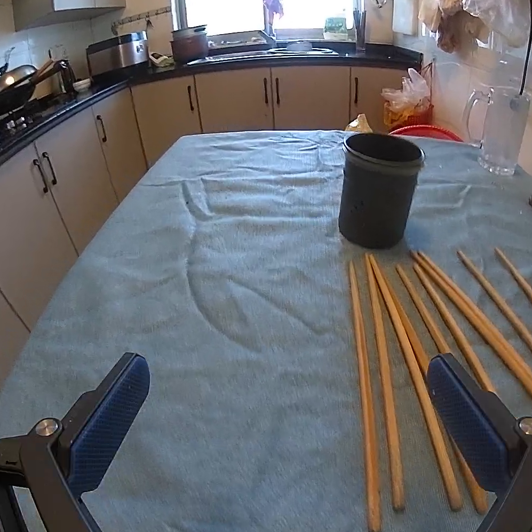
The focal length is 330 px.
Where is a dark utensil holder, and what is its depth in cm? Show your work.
Position in the image: (379, 197)
Edges: (342, 188), (414, 194)
Size in pixels = sqrt((414 - 342)^2 + (194 - 188)^2) = 72 px
Real size ≈ 7.1 cm
Depth = focal length * real size / size in pixels = 330 * 7.1 / 72 = 32.5 cm
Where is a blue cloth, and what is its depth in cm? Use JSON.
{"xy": [239, 311], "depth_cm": 27.5}
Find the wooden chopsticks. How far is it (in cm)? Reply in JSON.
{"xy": [413, 366], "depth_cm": 22.3}
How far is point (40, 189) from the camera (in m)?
0.85
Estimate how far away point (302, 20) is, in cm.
162.4
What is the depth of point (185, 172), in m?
0.49
